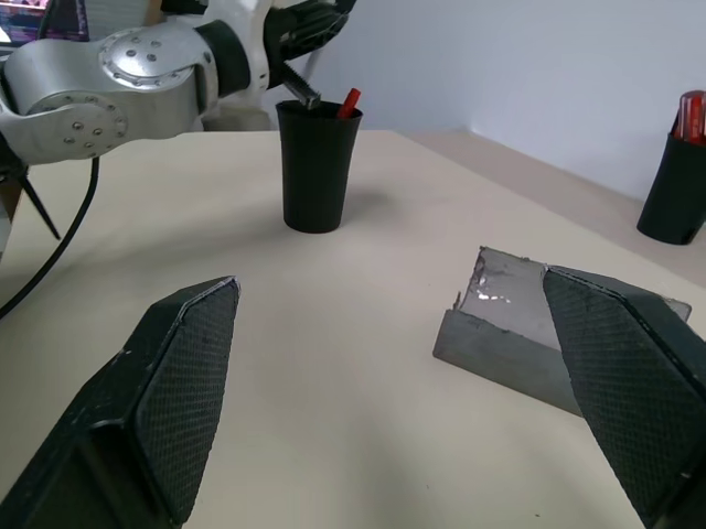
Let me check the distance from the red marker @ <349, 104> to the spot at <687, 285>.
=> 36.9 centimetres.
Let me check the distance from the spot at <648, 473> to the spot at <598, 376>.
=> 1.7 centimetres.
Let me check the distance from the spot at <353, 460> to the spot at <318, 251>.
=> 21.7 centimetres.
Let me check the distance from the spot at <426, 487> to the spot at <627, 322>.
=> 16.9 centimetres.
